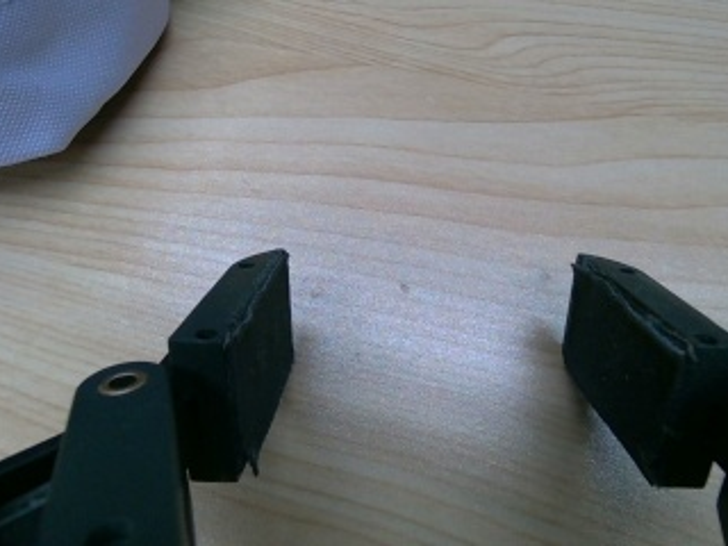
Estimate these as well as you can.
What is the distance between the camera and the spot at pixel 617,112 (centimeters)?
The distance from the camera to the spot at pixel 617,112 is 13.9 centimeters.
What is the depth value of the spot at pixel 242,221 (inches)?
From the viewpoint of this photo, the spot at pixel 242,221 is 4.9 inches away.
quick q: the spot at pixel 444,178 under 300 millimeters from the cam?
Yes.
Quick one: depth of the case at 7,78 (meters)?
The depth of the case at 7,78 is 0.113 meters.
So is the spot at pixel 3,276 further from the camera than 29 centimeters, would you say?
No.
